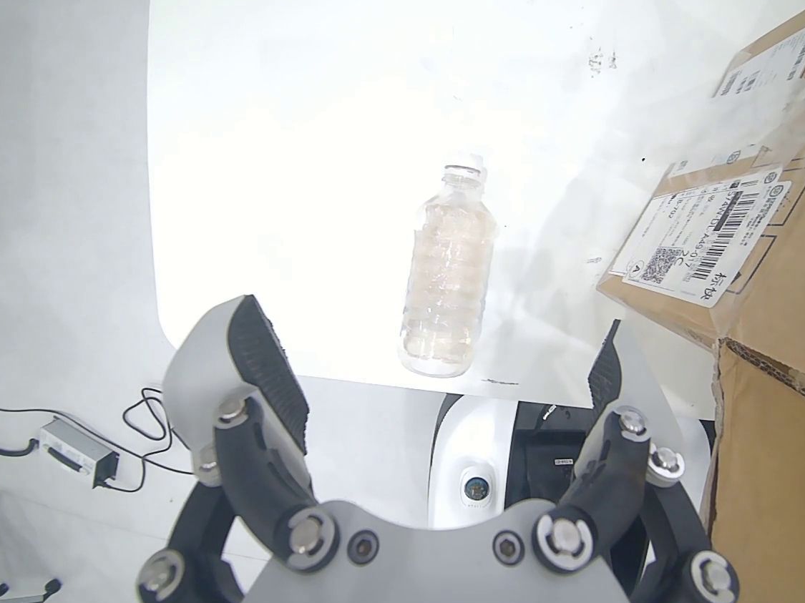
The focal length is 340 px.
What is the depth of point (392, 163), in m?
0.304
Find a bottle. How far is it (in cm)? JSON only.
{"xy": [445, 270], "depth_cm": 27.1}
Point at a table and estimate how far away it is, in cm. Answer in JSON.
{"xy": [295, 69], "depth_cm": 29.1}
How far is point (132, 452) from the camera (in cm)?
111.2
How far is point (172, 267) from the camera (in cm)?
33.6
